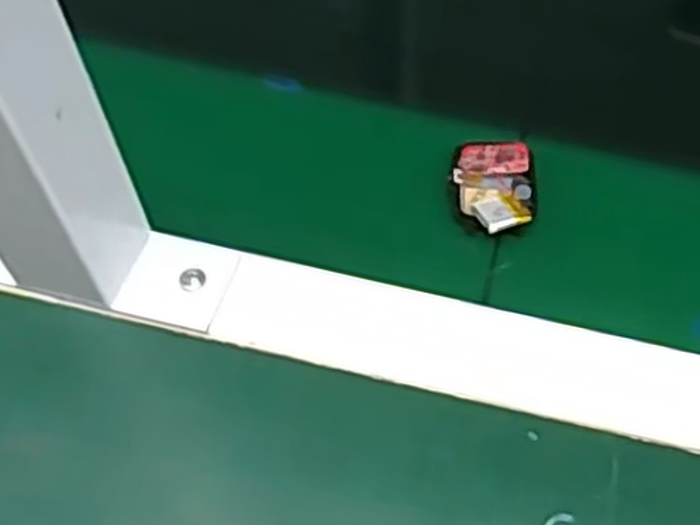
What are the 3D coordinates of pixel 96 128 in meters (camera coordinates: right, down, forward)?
(-0.085, -0.048, 0.338)

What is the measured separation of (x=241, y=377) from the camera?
376 mm

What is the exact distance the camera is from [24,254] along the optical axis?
37.3cm

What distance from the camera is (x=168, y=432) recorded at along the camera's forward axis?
1.193 ft

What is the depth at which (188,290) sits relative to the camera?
0.395 meters

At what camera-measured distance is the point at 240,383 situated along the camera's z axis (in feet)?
1.231

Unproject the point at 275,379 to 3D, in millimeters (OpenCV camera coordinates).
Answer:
(-26, 44, 376)

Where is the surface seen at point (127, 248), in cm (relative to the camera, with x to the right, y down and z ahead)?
(-8.7, -0.8, 39.9)

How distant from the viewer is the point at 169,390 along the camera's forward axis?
1.222 ft

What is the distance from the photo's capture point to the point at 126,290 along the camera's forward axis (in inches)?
15.57

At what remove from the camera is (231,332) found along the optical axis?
38.6 cm

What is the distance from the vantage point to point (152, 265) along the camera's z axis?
40.2 cm
